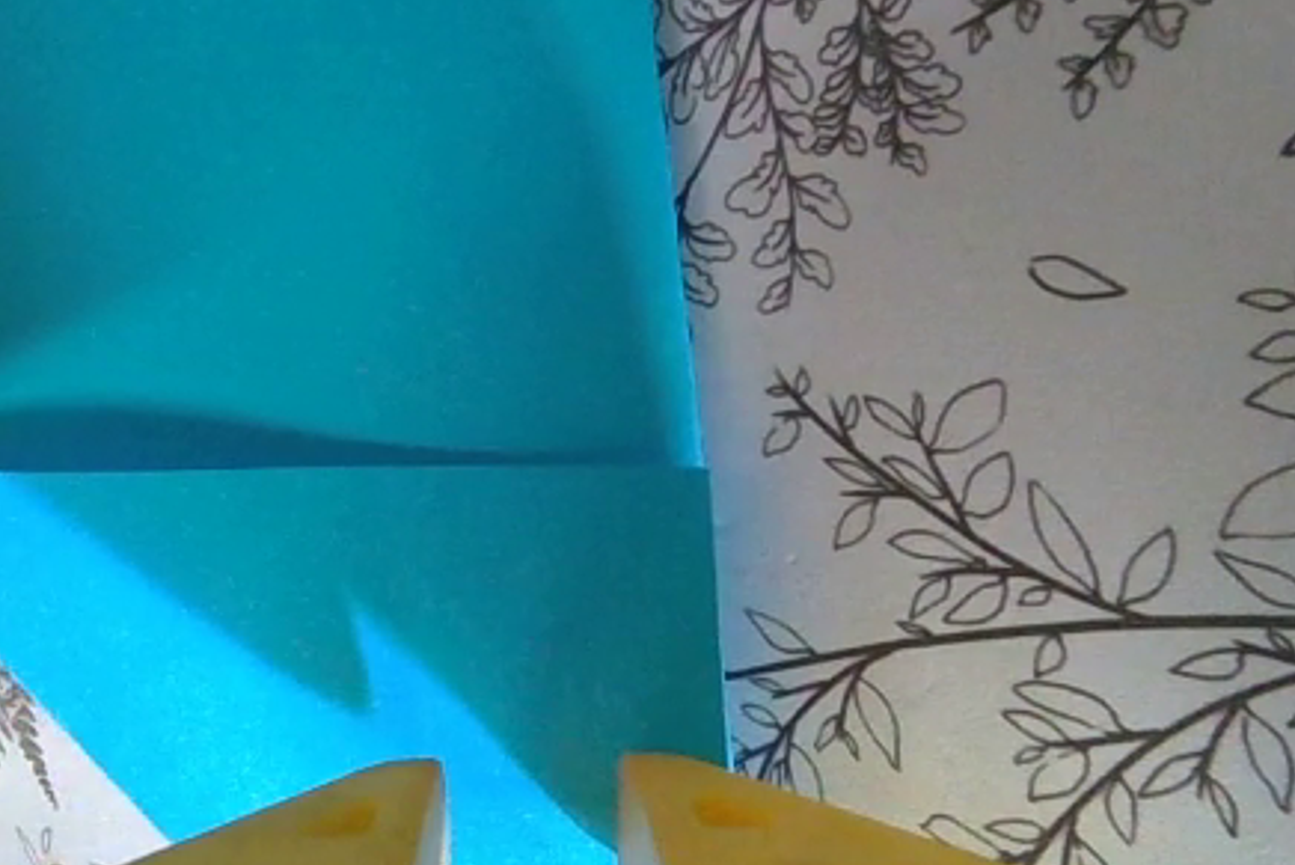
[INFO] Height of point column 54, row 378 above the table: 1.9 cm
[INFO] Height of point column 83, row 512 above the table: 1.9 cm
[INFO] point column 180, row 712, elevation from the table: 1.6 cm
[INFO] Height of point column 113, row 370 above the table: 1.6 cm
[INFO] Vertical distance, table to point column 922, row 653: 0.0 cm
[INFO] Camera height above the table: 7.8 cm
